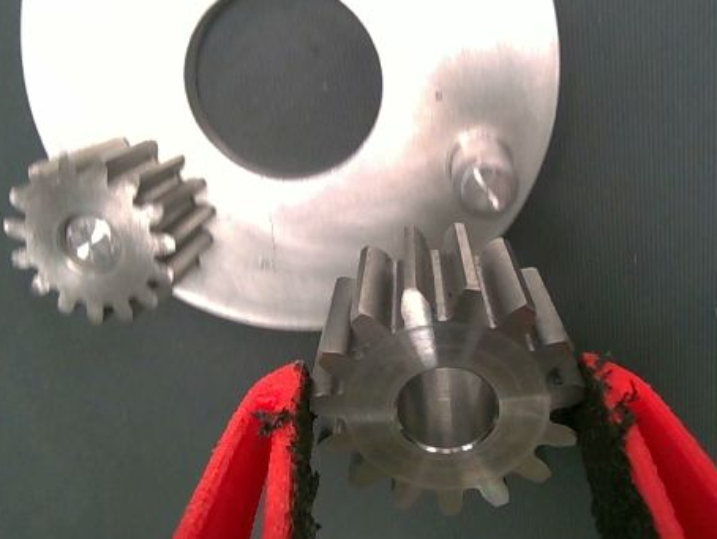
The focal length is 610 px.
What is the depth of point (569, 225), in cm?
16.3
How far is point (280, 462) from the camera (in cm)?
7.4
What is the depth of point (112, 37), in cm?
14.8
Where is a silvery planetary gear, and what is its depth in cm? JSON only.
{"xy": [446, 365], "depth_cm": 8.5}
